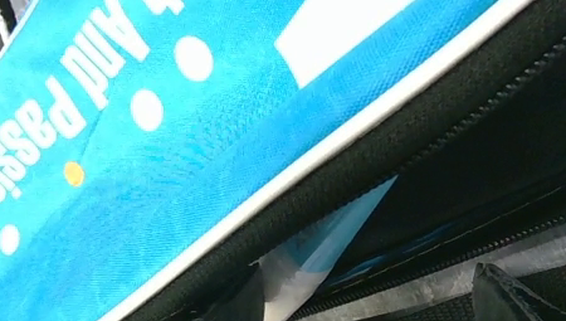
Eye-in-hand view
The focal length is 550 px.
Answer this for the image: point x=5, y=103 closer to the camera than point x=156, y=200?
(A) No (B) Yes

A

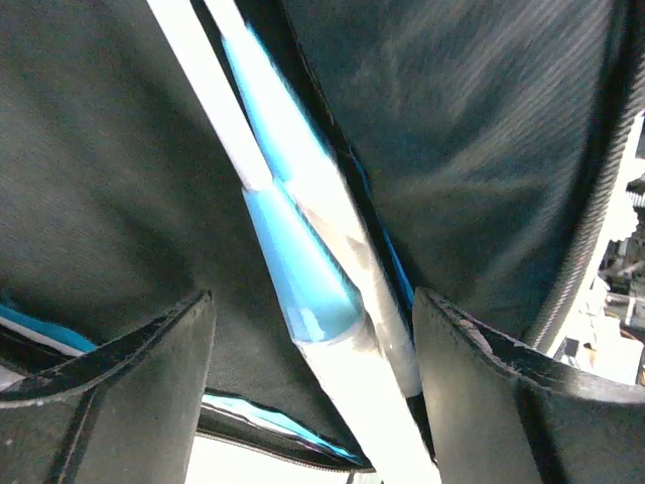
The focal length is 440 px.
Answer this for the image: point x=557, y=296 closer to the camera than point x=170, y=162?
(A) Yes (B) No

A

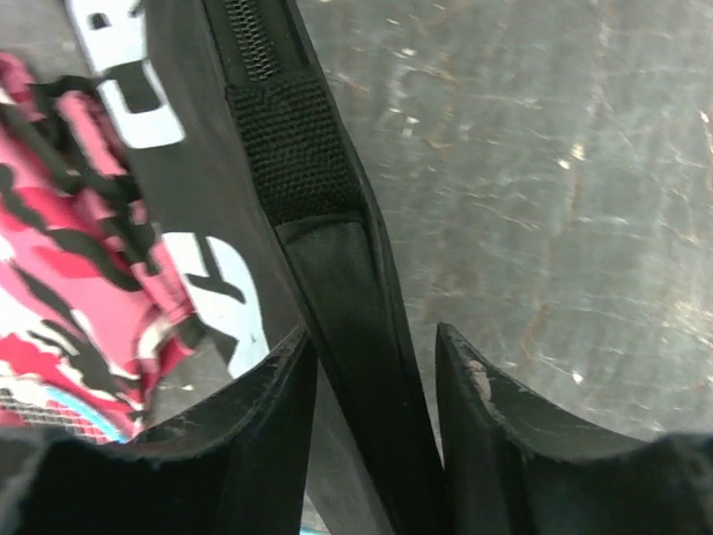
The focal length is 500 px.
Answer this for the image: point x=45, y=95 closer to the camera than point x=409, y=254?
(A) No (B) Yes

A

